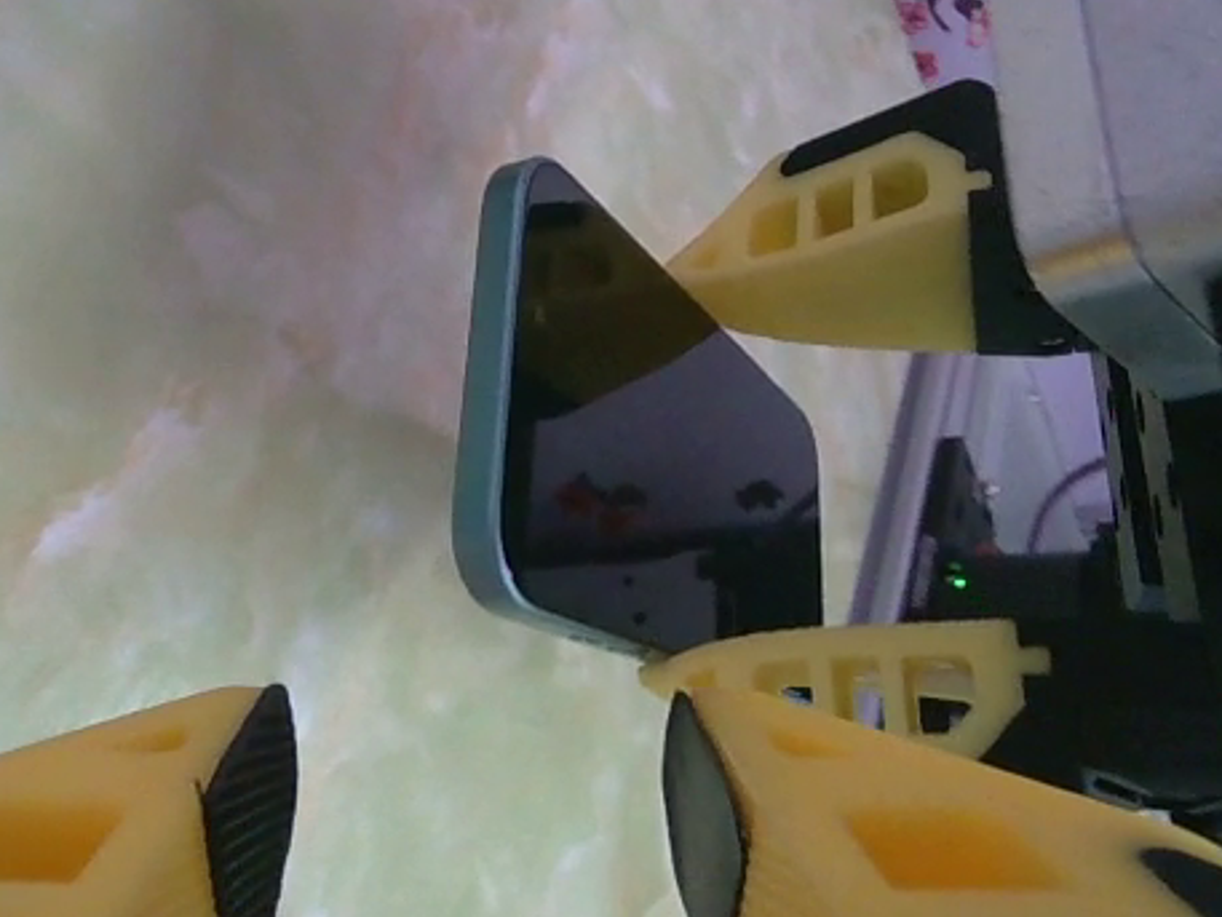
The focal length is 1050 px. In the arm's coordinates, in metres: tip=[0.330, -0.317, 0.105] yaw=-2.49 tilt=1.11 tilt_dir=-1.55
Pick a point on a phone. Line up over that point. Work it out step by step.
Phone: at (637, 466)
Where the gripper would land: (1, 662)
Offset right in the image ≈ 0.073 m
Offset up in the image ≈ 0.033 m
Image right, in the arm's axes = (cos(yaw), sin(yaw)) = (cos(-2.49), sin(-2.49)) = (-0.795, -0.606)
Image up, in the arm's axes = (-sin(yaw), cos(yaw)) = (0.606, -0.795)
Move = offset right × image right + offset up × image up = 0.073 × (-0.795, -0.606) + 0.033 × (0.606, -0.795) = (-0.038, -0.070) m
Target = tip + move = (0.330, -0.317) + (-0.038, -0.070) = (0.292, -0.387) m
Length of the move = √((-0.038)² + (-0.070)²) = 0.080 m
Lined up to begin with (within 0.02 m)? 0.080 ≥ 0.02, so no
